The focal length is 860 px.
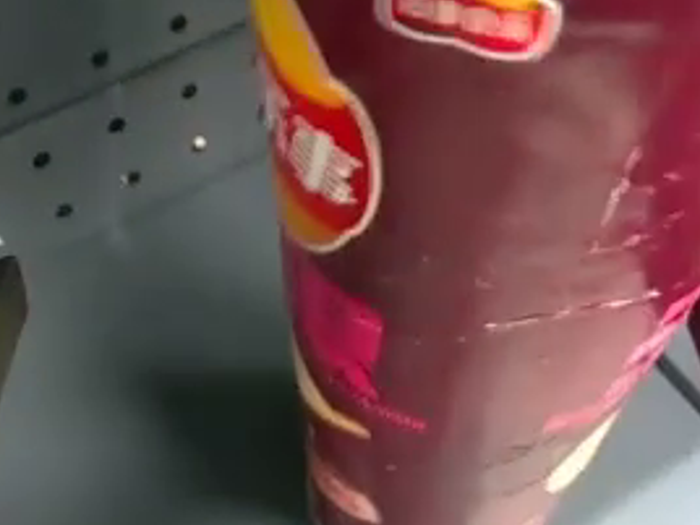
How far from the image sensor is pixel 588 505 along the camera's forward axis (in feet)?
0.740

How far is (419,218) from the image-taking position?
93 mm

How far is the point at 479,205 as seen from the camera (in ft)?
0.293

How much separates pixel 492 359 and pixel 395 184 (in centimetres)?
3.2

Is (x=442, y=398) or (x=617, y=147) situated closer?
(x=617, y=147)

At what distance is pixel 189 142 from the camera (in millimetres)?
271

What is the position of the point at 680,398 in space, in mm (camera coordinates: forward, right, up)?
(244, 91, -38)

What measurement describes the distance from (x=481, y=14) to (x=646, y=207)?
30 millimetres

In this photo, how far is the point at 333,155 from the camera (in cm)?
9.3

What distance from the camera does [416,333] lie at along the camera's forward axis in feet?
0.361

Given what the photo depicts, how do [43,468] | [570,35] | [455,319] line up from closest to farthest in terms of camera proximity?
1. [570,35]
2. [455,319]
3. [43,468]

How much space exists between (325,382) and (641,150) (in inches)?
2.68

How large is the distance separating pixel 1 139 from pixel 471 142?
180mm

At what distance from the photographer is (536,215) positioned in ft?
0.293

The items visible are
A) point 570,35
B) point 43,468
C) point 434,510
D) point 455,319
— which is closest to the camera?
point 570,35

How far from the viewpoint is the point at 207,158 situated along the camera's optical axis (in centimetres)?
27.8

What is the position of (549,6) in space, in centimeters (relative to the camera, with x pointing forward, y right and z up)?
(7.0, 1.5, 2.0)

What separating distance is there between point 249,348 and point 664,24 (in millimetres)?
192

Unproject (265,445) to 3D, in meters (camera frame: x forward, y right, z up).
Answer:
(0.232, -0.024, -0.051)

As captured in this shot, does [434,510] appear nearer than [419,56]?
No

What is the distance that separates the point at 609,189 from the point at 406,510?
0.091m

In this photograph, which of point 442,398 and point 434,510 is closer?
point 442,398

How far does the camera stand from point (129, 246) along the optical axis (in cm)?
26.6
